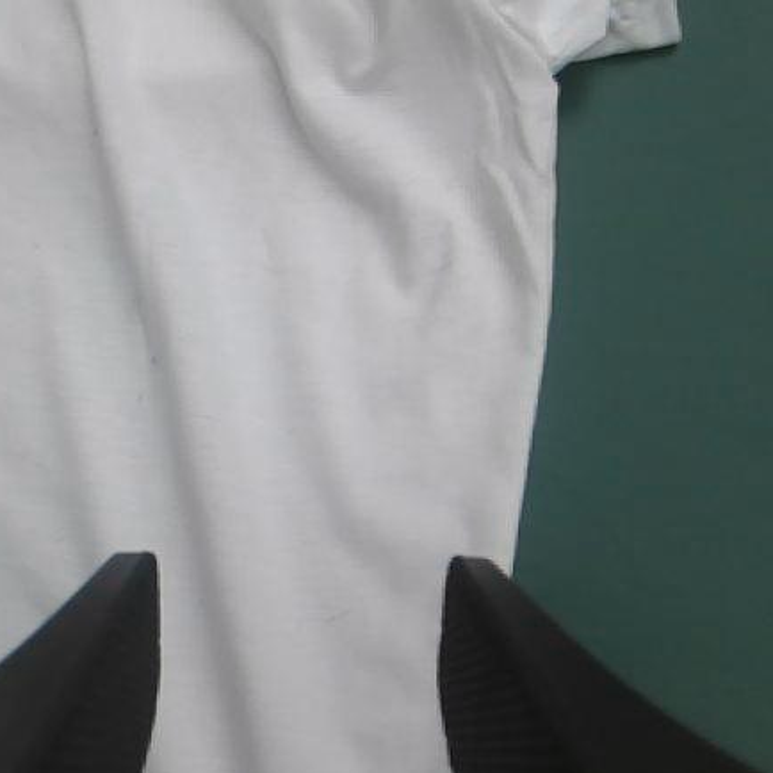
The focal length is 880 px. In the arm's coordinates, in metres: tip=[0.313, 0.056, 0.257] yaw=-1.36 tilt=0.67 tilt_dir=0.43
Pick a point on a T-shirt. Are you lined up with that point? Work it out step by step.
T-shirt: pixel (175, 280)
Spot straight below the gripper: (377, 634)
Offset right in the image ≈ -0.072 m
Offset up in the image ≈ 0.124 m
Image right, in the arm's axes = (cos(yaw), sin(yaw)) = (cos(-1.36), sin(-1.36)) = (0.209, -0.978)
Image up, in the arm's axes = (-sin(yaw), cos(yaw)) = (0.978, 0.209)
Move = offset right × image right + offset up × image up = -0.072 × (0.209, -0.978) + 0.124 × (0.978, 0.209) = (0.106, 0.096) m
Target = tip + move = (0.313, 0.056) + (0.106, 0.096) = (0.419, 0.152) m
Length of the move = √(0.106² + 0.096²) = 0.143 m
Lined up (within 0.02 m)? 0.143 ≥ 0.02, so no
